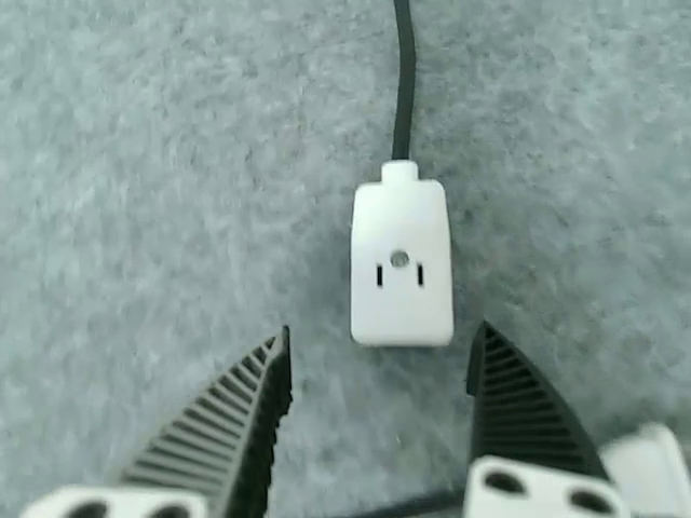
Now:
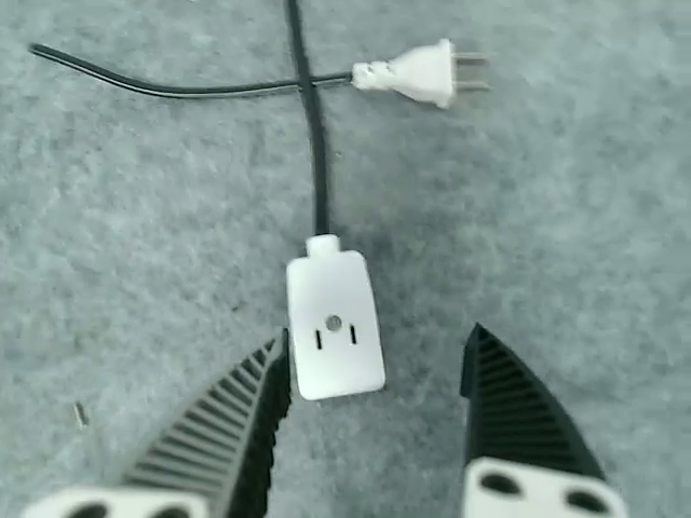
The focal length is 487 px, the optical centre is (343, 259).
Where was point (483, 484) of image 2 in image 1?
on the gripper
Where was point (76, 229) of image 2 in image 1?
out of view
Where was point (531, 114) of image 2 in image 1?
out of view
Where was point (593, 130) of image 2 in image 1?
out of view
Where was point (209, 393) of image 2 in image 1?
on the gripper
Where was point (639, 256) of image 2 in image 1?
out of view
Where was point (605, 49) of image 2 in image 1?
out of view
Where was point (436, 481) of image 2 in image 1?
out of view
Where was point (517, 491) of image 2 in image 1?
on the gripper
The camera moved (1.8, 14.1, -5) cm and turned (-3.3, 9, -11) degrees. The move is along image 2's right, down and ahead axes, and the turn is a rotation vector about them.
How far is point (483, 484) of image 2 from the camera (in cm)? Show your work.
In image 1: it moves with the camera, so can't triangulate
Depth ≈ 7.3 cm
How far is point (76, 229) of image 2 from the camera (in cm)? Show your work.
In image 1: out of view, so can't triangulate
Depth ≈ 19.6 cm
